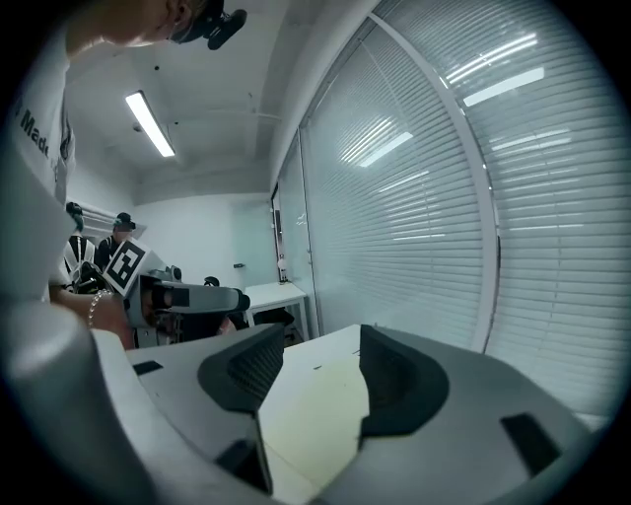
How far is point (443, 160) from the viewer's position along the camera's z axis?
295 mm

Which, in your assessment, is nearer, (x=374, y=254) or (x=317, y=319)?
(x=374, y=254)

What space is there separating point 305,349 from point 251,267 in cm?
256.0

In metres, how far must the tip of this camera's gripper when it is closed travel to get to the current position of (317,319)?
1.198

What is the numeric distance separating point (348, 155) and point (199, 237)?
3008 millimetres

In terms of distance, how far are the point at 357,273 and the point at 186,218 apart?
329.8 cm

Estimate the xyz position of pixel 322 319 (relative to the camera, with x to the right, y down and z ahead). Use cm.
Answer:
(4.5, 53.3, 111.1)

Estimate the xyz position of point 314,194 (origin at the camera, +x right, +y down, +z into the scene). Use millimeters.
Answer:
(-23, -416, 1049)

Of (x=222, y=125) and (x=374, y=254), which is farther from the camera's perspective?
(x=222, y=125)

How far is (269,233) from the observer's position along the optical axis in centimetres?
292.3

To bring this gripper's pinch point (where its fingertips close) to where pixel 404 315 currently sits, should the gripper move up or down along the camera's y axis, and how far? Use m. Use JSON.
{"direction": "down", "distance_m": 0.175}

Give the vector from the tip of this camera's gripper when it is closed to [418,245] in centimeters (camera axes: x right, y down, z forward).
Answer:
(32.2, -7.3, 30.4)

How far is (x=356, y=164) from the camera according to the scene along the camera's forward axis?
619 mm

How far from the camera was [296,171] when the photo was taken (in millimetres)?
1348

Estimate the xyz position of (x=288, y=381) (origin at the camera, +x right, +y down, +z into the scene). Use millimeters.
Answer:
(-88, 396, 365)

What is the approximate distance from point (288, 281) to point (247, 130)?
2.595 metres

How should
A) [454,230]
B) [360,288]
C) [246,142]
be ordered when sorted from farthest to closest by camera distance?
[246,142]
[360,288]
[454,230]

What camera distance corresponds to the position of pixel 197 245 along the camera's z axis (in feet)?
7.914

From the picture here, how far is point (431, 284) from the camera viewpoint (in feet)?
1.234

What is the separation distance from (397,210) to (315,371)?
1.959 feet

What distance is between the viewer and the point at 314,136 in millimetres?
961

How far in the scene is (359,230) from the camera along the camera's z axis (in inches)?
25.90

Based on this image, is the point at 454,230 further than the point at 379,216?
No

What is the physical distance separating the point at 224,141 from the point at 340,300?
3340 millimetres

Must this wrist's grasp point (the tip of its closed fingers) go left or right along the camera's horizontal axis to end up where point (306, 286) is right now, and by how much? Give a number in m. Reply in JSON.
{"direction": "left", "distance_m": 0.096}

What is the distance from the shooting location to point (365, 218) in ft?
2.015

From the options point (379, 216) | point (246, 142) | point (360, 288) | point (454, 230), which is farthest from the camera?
point (246, 142)
